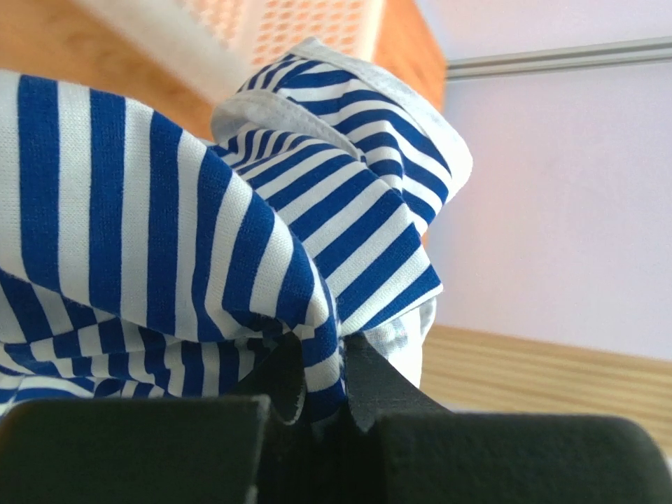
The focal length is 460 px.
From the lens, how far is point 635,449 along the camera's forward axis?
0.105 ft

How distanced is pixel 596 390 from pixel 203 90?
1.067 ft

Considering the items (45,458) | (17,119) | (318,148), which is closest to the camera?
(45,458)

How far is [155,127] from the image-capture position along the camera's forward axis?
0.092 m

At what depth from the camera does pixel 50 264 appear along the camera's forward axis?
0.091 metres

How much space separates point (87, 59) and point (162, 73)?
0.182ft

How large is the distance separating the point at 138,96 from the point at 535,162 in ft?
2.381

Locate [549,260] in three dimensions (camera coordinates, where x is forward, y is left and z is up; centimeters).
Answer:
(80.0, -37.4, -1.5)

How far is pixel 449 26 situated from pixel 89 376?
82.0cm

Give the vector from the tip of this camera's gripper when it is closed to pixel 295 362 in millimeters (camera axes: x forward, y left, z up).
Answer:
(-55, 6, -3)

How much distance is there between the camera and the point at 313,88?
0.154 m

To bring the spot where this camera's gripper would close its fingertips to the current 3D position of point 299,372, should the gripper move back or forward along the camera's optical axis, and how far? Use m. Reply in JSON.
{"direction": "back", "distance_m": 0.060}

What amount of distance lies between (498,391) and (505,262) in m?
0.604

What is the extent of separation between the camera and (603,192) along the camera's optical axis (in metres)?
0.775

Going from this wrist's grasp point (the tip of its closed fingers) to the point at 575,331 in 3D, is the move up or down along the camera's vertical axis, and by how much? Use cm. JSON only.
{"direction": "down", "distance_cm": 11.5}

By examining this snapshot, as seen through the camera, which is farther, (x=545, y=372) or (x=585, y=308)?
(x=585, y=308)

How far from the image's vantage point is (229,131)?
165 millimetres

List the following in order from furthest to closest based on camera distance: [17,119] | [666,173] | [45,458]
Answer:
[666,173]
[17,119]
[45,458]

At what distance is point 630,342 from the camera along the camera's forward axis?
0.734 m

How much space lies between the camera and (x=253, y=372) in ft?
0.292

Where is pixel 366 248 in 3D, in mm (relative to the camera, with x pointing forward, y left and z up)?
(120, -8, 1)

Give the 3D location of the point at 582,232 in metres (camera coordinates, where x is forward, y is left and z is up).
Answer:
(0.781, -0.423, 0.034)

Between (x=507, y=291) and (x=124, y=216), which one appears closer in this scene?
(x=124, y=216)

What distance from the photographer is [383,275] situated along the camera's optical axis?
0.394 ft

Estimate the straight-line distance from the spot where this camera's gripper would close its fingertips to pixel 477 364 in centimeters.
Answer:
15.9

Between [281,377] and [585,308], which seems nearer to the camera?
[281,377]

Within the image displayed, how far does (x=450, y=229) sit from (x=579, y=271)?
23.4 centimetres
